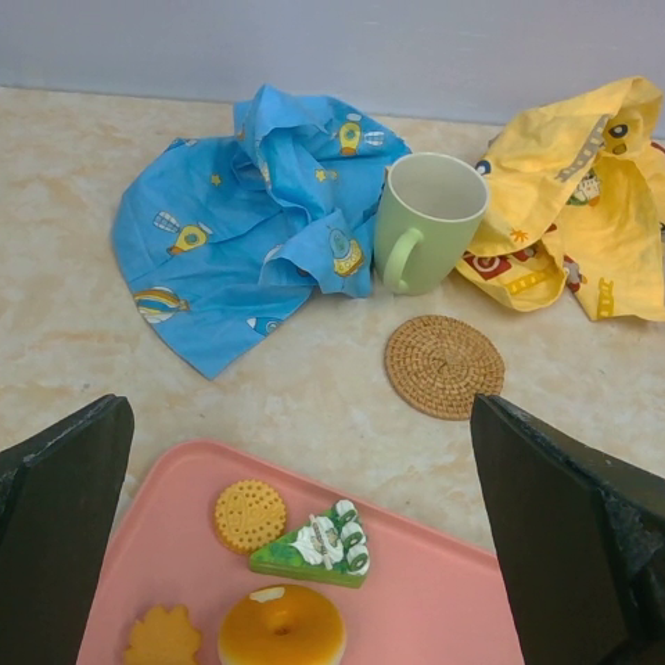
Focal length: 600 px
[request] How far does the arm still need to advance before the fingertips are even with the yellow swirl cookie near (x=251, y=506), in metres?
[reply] 0.085
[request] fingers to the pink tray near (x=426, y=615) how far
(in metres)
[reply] 0.285
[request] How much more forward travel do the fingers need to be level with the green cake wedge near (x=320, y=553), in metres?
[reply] 0.047
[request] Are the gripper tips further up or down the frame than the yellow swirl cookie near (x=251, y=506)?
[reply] Up.
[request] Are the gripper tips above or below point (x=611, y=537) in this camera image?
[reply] Above.
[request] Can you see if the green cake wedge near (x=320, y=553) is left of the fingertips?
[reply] No.
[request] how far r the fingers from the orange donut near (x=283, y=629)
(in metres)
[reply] 0.228
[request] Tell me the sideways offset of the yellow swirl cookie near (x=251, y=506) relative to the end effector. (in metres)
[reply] left: 0.032
